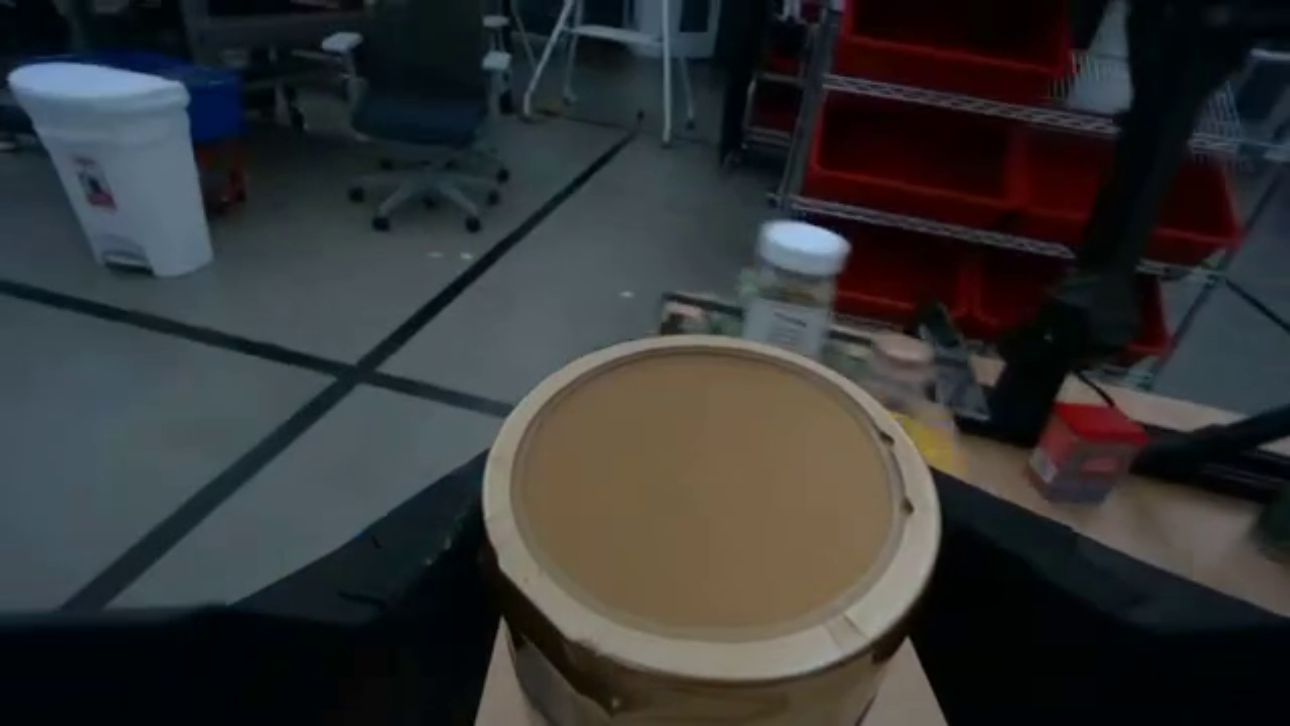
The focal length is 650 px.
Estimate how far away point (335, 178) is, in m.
3.267
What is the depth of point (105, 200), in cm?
226.5
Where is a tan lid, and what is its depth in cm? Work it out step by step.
Pixel: (704, 495)
Opposite edges: (488, 507), (934, 507)
Apparent size = 934 - 488 = 446 px
Physical size ≈ 5.5 cm
Distance = focal length · physical size / apparent size = 650 · 5.5 / 446 = 8.0 cm
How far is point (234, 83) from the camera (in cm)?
256.9
